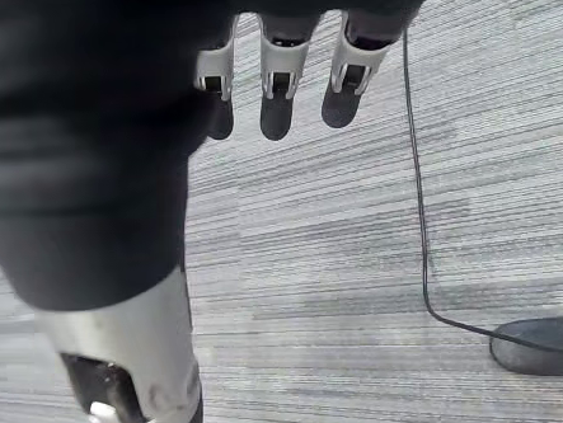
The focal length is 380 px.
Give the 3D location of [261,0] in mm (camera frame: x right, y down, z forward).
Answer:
(-3, -32, 59)

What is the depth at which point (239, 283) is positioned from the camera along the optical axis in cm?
68.4

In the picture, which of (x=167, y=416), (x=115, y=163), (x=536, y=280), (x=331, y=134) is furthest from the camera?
(x=331, y=134)

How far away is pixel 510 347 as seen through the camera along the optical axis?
0.513 meters

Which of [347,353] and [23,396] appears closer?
[347,353]

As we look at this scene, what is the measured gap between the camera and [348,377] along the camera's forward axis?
0.579 meters

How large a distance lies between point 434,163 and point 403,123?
0.080 meters

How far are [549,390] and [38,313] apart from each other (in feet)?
1.965

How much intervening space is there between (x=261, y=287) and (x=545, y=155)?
44.3 centimetres

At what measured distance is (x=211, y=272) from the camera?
0.712 metres

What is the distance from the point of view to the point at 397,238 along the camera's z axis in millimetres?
598

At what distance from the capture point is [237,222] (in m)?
0.712

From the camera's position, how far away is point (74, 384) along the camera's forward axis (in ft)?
0.223

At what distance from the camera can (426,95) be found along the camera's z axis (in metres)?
0.627

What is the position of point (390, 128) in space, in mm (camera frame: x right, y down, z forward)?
(168, -130, 638)

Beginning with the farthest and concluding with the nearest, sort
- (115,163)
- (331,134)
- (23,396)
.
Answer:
1. (23,396)
2. (331,134)
3. (115,163)

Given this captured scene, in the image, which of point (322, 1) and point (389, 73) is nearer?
point (322, 1)

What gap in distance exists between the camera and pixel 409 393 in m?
0.548

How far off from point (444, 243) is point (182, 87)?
578 millimetres

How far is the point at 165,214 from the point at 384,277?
56.7 cm

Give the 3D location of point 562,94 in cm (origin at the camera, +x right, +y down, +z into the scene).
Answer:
(36.7, -15.4, 56.7)

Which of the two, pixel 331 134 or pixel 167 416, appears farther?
pixel 331 134

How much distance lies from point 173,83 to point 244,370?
66.2cm
